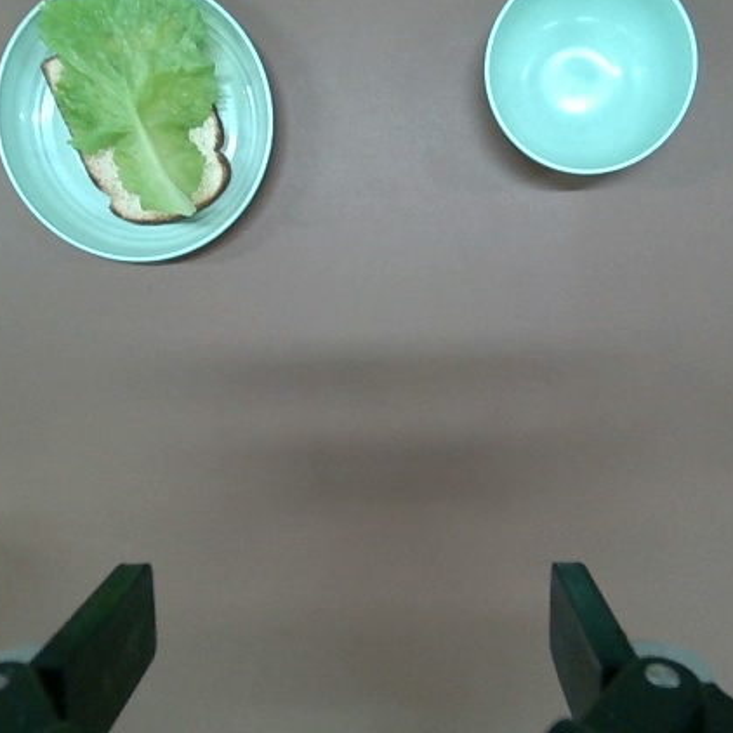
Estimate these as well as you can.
The green plate at (46, 169) — depth, in cm? No need to be exact. Spell it out.
Forty-nine centimetres
The gripper needs to line up with the green plate at (46, 169); what side-to-side move does that take, in cm? No need to be exact. Spell it out.
Twenty-five centimetres to the left
